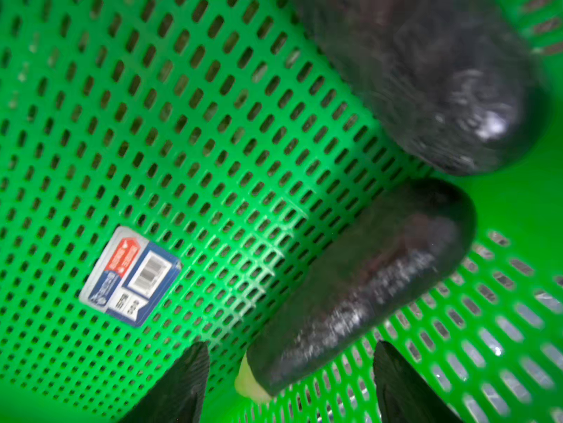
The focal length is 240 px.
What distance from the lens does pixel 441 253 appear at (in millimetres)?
98

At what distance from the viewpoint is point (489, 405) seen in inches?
3.68

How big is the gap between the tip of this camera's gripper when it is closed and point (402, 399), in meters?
0.04

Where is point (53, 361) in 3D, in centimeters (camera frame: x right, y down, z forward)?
(-14.7, 9.0, 15.5)

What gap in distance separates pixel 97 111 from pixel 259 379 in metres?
0.15

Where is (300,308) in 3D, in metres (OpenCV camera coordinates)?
(0.011, 0.050, 0.128)

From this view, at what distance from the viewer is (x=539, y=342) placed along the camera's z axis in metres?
0.09

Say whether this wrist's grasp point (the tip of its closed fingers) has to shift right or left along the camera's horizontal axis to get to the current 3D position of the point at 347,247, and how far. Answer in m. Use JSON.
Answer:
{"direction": "right", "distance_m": 0.030}

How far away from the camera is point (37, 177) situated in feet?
0.37

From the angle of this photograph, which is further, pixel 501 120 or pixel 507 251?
pixel 507 251

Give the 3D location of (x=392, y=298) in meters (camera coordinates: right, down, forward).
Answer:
(0.052, 0.038, 0.107)

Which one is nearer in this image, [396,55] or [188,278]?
[396,55]

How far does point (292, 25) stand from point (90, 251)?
0.461ft

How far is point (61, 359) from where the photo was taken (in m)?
0.15

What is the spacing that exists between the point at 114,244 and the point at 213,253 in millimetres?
50

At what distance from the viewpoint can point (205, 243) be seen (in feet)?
0.42

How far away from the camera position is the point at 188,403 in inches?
3.07

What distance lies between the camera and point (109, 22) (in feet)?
0.30

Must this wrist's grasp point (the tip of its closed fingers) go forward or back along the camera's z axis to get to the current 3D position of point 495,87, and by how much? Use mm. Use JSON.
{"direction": "back", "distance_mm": 25}

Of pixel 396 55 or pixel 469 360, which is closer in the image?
pixel 396 55

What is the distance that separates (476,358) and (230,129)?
14.6 cm

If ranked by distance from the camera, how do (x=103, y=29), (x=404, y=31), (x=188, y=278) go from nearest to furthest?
1. (x=404, y=31)
2. (x=103, y=29)
3. (x=188, y=278)

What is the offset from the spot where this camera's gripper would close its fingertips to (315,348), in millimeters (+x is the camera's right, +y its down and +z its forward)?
(14, 13, 27)

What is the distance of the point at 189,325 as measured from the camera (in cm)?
14.8

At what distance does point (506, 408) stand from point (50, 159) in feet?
0.71

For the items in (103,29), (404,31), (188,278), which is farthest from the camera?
(188,278)

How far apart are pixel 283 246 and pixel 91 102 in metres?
0.10
